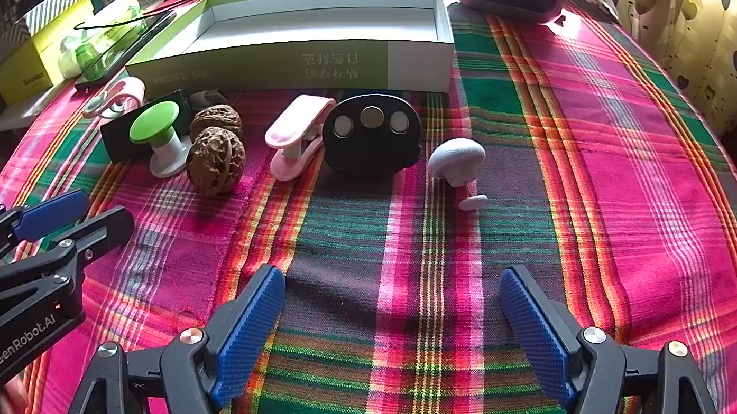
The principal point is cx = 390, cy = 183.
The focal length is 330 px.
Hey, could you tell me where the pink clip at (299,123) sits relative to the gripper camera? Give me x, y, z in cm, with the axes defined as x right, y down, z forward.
(-4.2, -2.8, 14.5)
